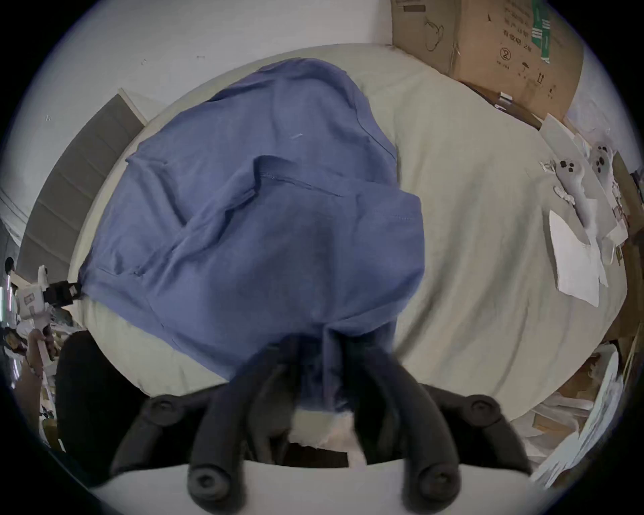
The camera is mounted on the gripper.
Q: Estimate how far from the lens the spot at (369,194) is. Answer in millimetres. Answer in JSON.
A: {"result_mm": 133}
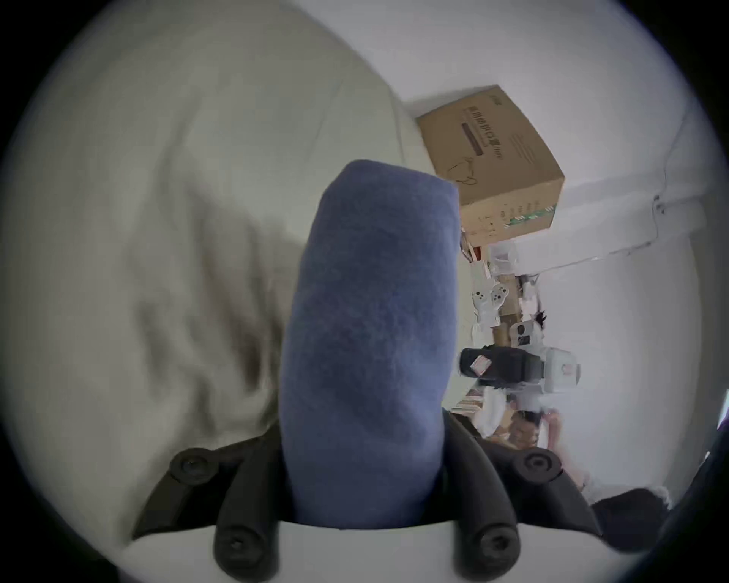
Q: Estimate how far from the lens the spot at (283,133) is. Answer in millimetres. Answer in JSON.
A: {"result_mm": 159}
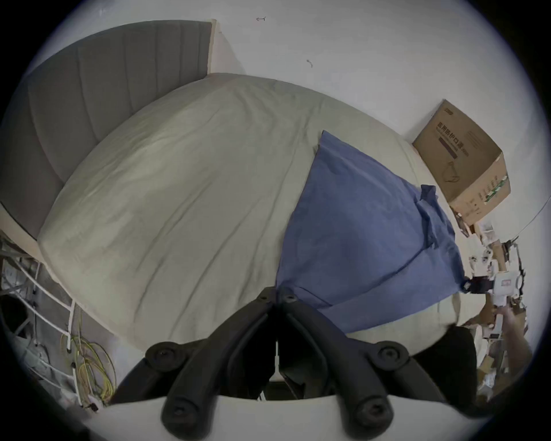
Q: Estimate how far from the lens the spot at (135,239) is. Answer in millimetres. Answer in JSON.
A: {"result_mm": 176}
